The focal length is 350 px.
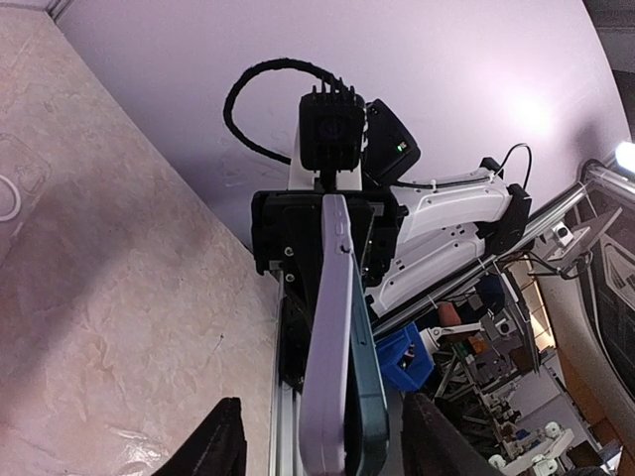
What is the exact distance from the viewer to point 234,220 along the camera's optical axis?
2.161 ft

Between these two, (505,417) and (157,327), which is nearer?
(157,327)

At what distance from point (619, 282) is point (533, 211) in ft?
12.496

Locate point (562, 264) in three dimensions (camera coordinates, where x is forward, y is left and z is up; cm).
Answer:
(64.9, -54.0, -5.7)

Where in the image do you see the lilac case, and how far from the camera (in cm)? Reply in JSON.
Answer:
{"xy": [329, 338], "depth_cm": 10.1}

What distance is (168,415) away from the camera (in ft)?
0.881

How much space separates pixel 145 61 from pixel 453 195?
57.6 cm

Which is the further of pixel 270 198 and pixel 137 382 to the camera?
pixel 137 382

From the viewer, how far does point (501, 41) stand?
55.2 centimetres

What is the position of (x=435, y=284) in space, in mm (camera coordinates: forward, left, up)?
(787, -272, -106)

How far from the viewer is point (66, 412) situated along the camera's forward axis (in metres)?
0.185

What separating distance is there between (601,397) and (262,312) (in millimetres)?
4847

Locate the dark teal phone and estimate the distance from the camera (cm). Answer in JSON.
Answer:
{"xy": [372, 398], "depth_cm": 8.6}

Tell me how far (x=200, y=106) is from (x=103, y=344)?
47.1cm

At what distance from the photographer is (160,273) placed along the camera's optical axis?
0.383 metres

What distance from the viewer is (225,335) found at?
1.386ft

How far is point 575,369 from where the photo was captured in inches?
137.17

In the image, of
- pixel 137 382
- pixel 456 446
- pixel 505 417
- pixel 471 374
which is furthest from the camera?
pixel 471 374

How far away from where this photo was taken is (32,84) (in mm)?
316
